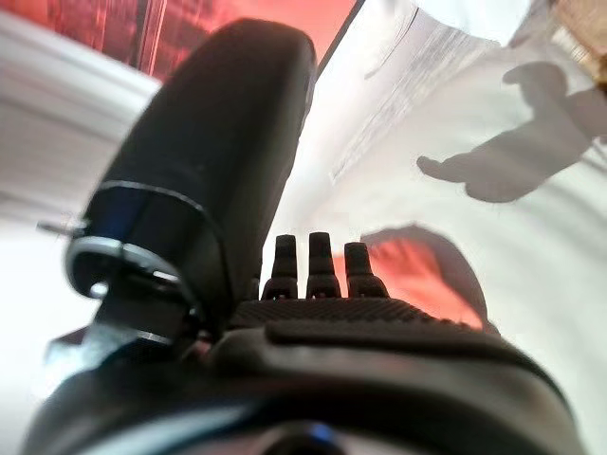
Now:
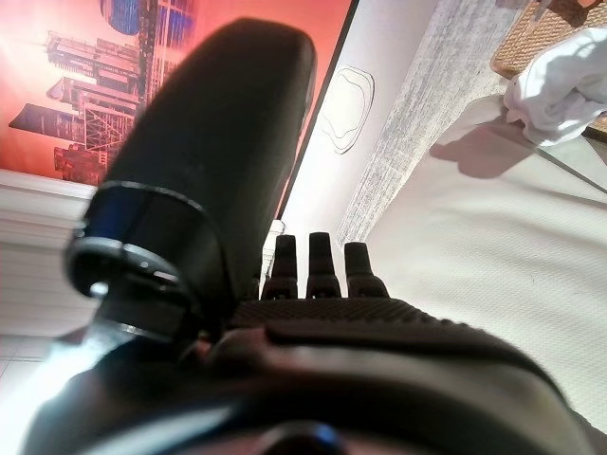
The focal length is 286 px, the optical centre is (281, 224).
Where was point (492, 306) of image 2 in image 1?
[452, 228]
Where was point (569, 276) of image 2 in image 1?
[533, 214]
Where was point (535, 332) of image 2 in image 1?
[481, 253]
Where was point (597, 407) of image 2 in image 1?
[510, 319]
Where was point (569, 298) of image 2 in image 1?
[524, 231]
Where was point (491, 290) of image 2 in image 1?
[457, 214]
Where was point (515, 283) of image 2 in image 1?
[481, 212]
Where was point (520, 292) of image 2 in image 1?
[482, 219]
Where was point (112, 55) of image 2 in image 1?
out of view
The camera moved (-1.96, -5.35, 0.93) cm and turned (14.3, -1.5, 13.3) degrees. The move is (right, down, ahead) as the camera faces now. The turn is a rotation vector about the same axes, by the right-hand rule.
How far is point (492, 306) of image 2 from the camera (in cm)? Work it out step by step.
In image 1: (452, 228)
Lens distortion: small
With the camera's turn undone = (452, 228) rotated by (-14.3, 1.5, -13.3) degrees = (470, 259)
Parallax in y = 259 − 306 = -47 px
Pixels from centre = 259 − 224 = 35 px
Depth = (focal length × move down − pixels from centre × move ahead) ÷ parallax = (286 × (-5.35) − 35 × 0.93) ÷ (-47) = (-1530.1 − 32.55) ÷ (-47) = -1562.65 ÷ (-47) = 33.2 cm
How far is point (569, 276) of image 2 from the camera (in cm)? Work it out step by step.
In image 1: (533, 214)
Lens distortion: small
With the camera's turn undone = (533, 214) rotated by (-14.3, 1.5, -13.3) degrees = (545, 226)
Parallax in y = 226 − 276 = -50 px
Pixels from centre = 226 − 224 = 2 px
Depth = (focal length × move down − pixels from centre × move ahead) ÷ parallax = (286 × (-5.35) − 2 × 0.93) ÷ (-50) = (-1530.1 − 1.86) ÷ (-50) = -1531.96 ÷ (-50) = 30.6 cm
